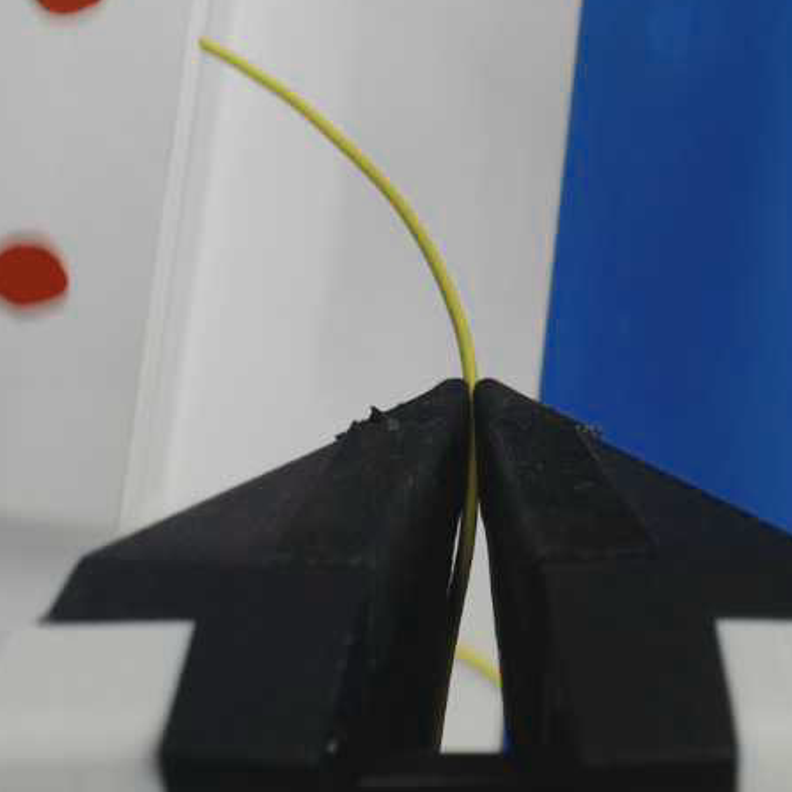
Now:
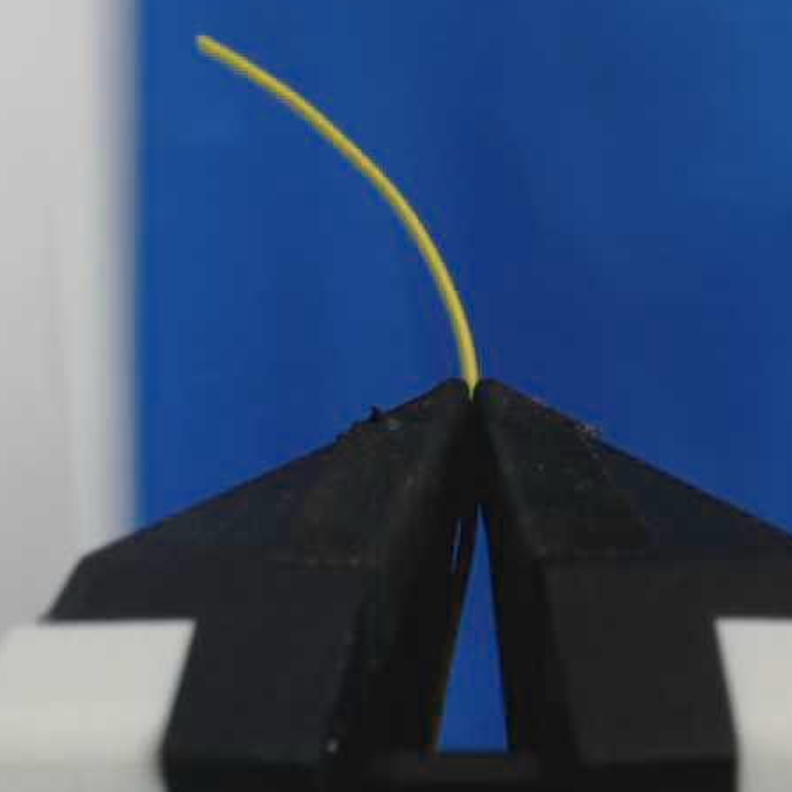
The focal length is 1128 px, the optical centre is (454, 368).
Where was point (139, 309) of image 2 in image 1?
[571, 261]
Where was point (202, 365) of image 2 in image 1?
[621, 338]
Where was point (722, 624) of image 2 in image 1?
on the gripper
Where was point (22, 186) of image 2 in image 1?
[486, 102]
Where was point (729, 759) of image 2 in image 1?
on the gripper
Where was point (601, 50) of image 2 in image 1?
out of view
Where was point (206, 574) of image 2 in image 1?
on the gripper
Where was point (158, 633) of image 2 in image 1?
on the gripper
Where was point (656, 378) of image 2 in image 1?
out of view
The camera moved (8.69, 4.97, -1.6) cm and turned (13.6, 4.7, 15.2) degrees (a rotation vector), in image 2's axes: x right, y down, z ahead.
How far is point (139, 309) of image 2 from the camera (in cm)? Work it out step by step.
In image 1: (571, 261)
Lens distortion: small
Corrected for the turn = (571, 261) rotated by (-13.6, -4.7, -15.2) degrees = (482, 512)
Disparity in x = 482 − 139 = 343 px
Pixels from centre = 482 − 454 = 28 px
Depth = (focal length × move right − pixels from centre × move ahead) / disparity = (1128 × 8.69 − 28 × (-1.6)) / 343 = (9802.32 − (-44.8)) / 343 = 9847.12 / 343 = 28.7 cm
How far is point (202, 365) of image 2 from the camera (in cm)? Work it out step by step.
In image 1: (621, 338)
Lens distortion: small
Corrected for the turn = (621, 338) rotated by (-13.6, -4.7, -15.2) degrees = (552, 574)
Disparity in x = 552 − 202 = 350 px
Pixels from centre = 552 − 454 = 98 px
Depth = (focal length × move right − pixels from centre × move ahead) / disparity = (1128 × 8.69 − 98 × (-1.6)) / 350 = (9802.32 − (-156.8)) / 350 = 9959.12 / 350 = 28.5 cm
